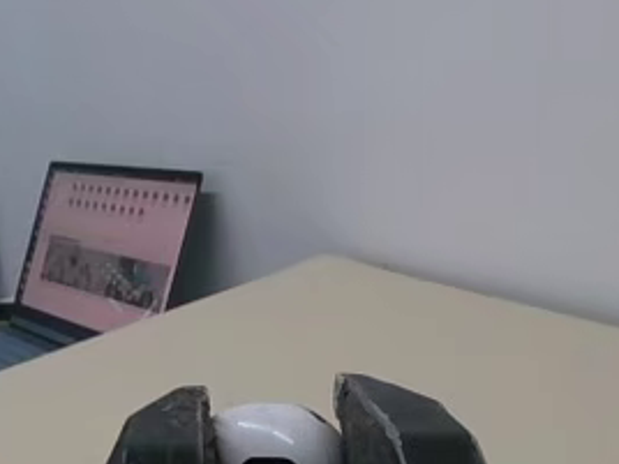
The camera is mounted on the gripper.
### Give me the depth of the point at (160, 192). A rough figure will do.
1008 mm

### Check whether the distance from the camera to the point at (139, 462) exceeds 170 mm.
no

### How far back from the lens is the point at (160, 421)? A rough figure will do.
82 mm

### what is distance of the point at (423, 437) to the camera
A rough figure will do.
80 mm

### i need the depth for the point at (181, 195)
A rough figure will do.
986 mm

